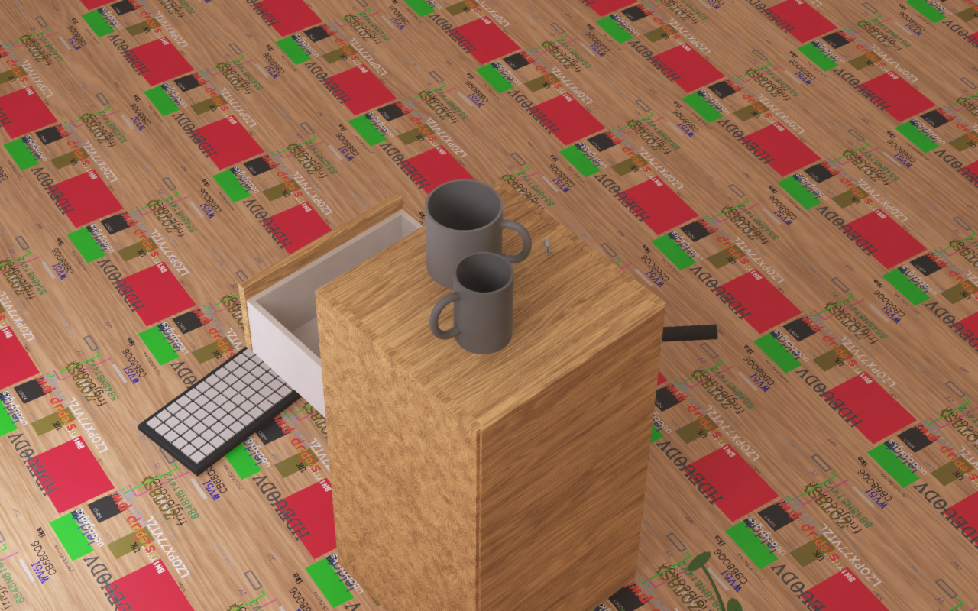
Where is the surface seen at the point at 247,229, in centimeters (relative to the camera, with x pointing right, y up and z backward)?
(-39.5, 12.4, -300.1)

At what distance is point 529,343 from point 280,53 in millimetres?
1386

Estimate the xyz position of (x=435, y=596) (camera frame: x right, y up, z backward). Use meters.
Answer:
(-0.068, -0.368, -2.327)

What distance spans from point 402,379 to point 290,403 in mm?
678

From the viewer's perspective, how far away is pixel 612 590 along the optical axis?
2497mm

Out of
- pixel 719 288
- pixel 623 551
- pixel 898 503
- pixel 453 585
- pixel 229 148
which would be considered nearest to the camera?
pixel 453 585

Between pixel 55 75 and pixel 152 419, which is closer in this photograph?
pixel 152 419

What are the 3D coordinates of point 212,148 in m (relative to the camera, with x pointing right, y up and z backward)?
(-0.473, 0.268, -3.139)

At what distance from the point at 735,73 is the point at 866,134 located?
0.268 metres

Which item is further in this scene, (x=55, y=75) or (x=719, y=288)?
(x=55, y=75)

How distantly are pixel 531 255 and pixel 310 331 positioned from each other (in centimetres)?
40.5

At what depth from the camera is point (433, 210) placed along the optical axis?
7.064ft

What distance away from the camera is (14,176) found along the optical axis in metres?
3.085

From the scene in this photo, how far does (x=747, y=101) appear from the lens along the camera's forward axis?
323.9cm

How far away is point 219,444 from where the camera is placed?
266.3 cm

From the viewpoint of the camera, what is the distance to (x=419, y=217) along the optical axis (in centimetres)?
302.5

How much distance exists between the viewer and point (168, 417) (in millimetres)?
2697

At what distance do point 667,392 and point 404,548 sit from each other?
0.600 m

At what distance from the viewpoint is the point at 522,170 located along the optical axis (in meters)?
3.107

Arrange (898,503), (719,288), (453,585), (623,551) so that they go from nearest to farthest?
(453,585) < (623,551) < (898,503) < (719,288)

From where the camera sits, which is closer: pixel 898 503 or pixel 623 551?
pixel 623 551

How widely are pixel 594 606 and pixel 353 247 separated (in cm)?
58.4

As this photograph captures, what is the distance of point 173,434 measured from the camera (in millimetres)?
2675
